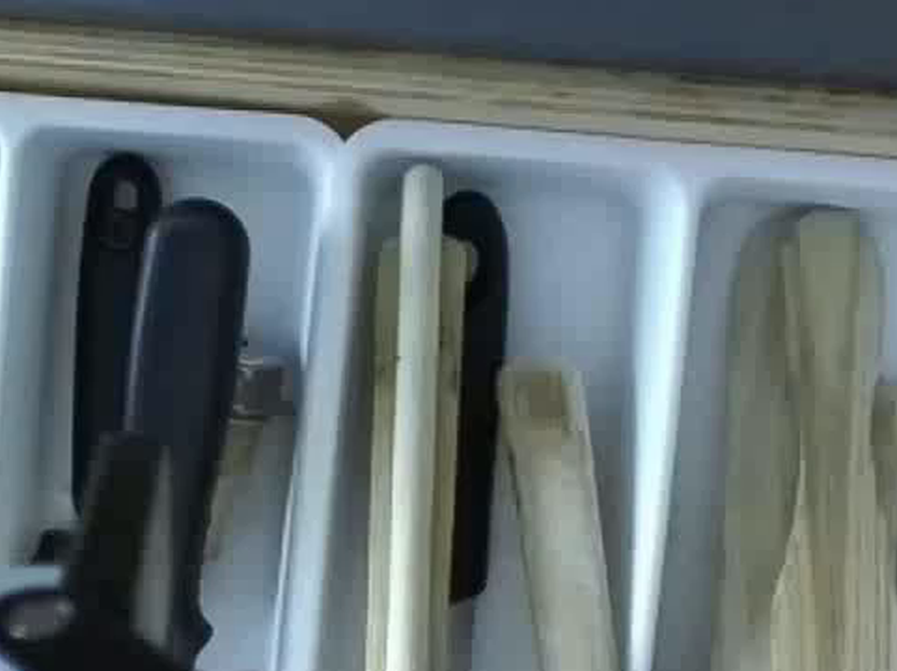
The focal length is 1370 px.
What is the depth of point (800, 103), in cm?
34.4
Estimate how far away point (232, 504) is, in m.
0.39
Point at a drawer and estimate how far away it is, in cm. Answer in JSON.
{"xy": [349, 36], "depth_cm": 33.4}
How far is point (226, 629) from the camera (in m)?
0.39
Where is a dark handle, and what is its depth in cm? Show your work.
Pixel: (193, 282)
Opposite edges: (123, 421), (223, 432)
Apparent size = √((223 - 123)² + (432 - 421)²) = 101 px
True size ≈ 2.7 cm
Depth = focal length · true size / apparent size = 1370 · 2.7 / 101 = 36.6 cm
